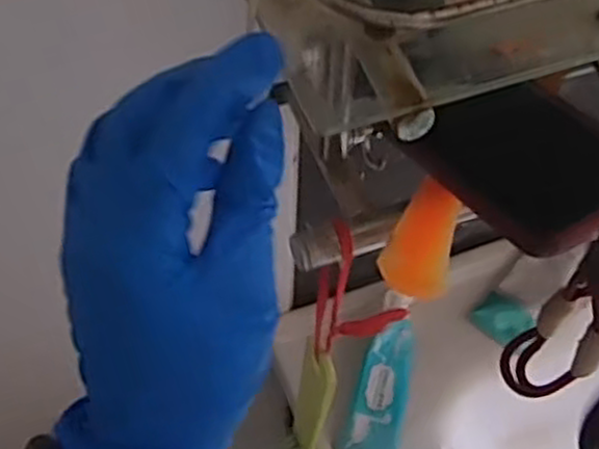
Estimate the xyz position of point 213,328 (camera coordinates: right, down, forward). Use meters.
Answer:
(-0.027, 0.032, 0.244)

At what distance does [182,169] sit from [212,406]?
0.249 ft

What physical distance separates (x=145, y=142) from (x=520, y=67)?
148mm

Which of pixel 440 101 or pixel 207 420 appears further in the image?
pixel 440 101

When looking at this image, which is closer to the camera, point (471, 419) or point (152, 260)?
point (152, 260)

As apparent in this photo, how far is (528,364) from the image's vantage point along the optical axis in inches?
17.91

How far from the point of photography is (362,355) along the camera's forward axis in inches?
23.90

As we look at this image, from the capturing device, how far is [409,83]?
0.295 m

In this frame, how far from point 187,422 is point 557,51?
19.2cm

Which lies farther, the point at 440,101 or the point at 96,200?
the point at 440,101

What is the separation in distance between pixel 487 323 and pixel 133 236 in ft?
1.538

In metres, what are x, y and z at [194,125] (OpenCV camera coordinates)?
(-0.031, -0.029, 0.237)

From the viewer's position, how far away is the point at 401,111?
0.293m

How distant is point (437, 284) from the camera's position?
1.162 ft

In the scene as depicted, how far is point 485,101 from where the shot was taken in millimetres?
478

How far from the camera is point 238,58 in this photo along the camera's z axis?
0.840 ft

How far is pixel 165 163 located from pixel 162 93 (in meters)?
0.026

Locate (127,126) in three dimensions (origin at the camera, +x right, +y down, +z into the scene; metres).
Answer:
(-0.051, -0.028, 0.239)

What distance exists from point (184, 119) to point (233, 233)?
3.6 cm

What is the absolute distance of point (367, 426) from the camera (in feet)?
1.949

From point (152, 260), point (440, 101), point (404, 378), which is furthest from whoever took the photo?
point (404, 378)

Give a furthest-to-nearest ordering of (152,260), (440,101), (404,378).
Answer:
(404,378), (440,101), (152,260)

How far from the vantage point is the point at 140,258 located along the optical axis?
237 mm
